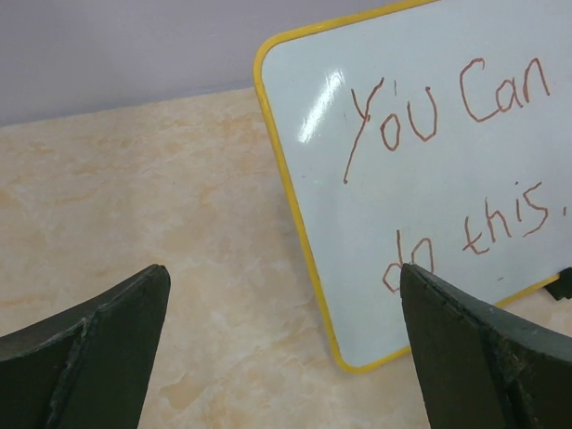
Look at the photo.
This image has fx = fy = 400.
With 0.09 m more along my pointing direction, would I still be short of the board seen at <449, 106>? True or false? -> True.
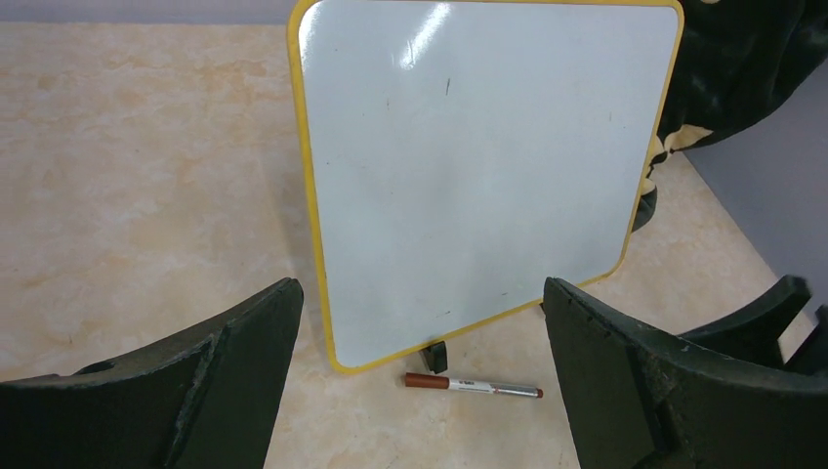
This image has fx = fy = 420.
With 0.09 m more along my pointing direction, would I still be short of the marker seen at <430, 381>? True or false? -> False.
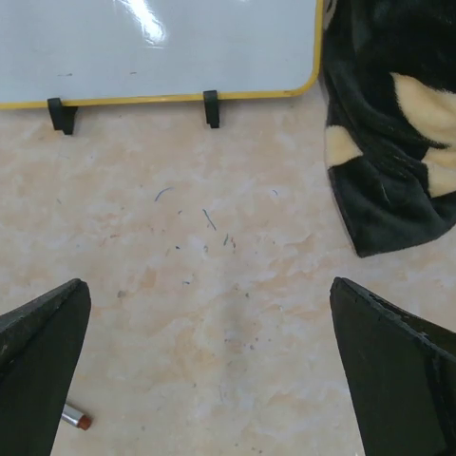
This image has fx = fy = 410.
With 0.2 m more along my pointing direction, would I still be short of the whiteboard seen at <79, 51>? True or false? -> True.
